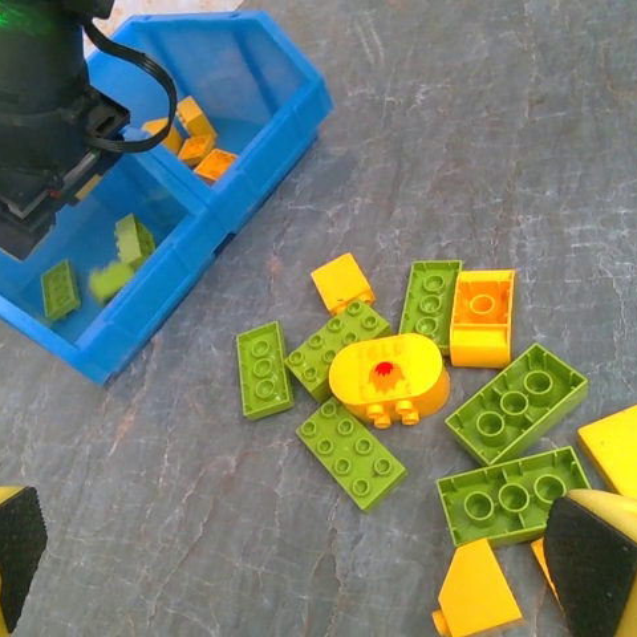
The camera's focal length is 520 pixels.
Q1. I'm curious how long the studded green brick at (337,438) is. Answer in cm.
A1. Approximately 6.4 centimetres

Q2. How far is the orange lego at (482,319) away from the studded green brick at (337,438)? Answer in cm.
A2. Approximately 10.6 centimetres

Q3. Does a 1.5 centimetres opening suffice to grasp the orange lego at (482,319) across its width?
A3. No

